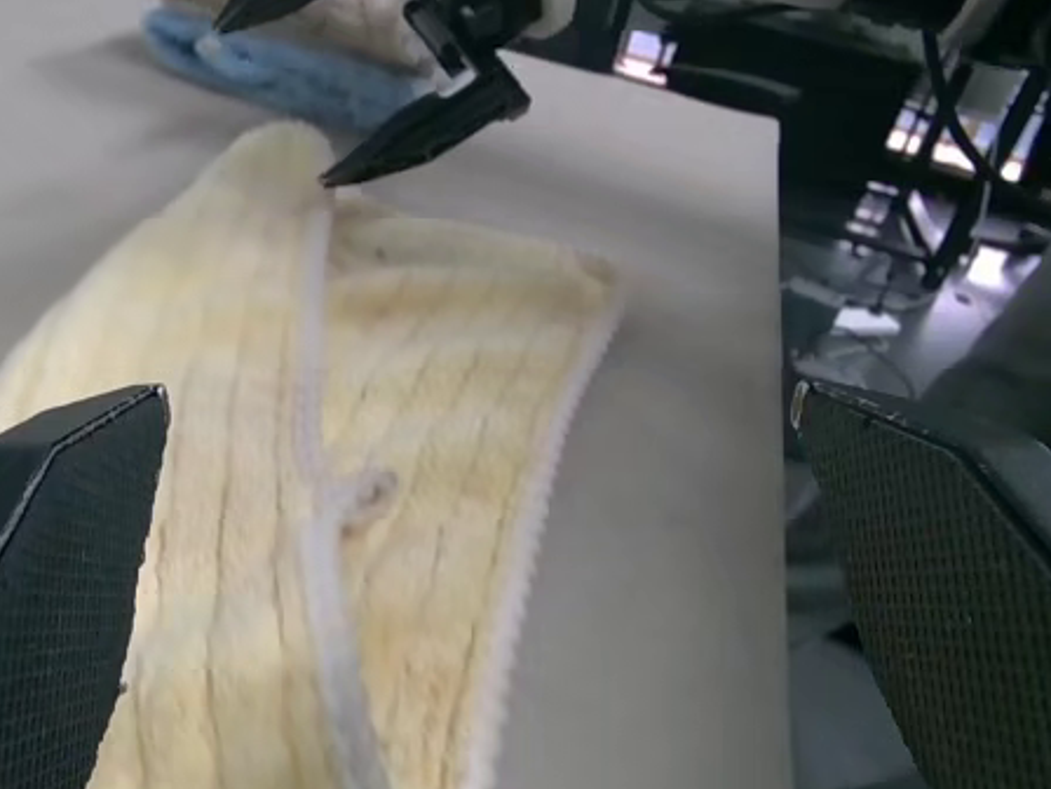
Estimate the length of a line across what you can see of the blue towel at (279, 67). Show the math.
True span ≈ 3.4 cm
Edge pixels: (267, 106), (287, 43)
Span in the image = √((287 - 267)² + (106 - 43)²) = 66 px
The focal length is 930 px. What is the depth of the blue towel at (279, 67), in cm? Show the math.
Distance = focal length × true span / span in the image = 930 × 3.4 / 66 = 47.9 cm
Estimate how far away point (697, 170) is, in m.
0.52
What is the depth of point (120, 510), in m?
0.09
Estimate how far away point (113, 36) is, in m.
0.54
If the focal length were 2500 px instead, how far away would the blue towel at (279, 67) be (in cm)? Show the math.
Distance = focal length × true span / span in the image = 2500 × 3.4 / 66 = 128.8 cm
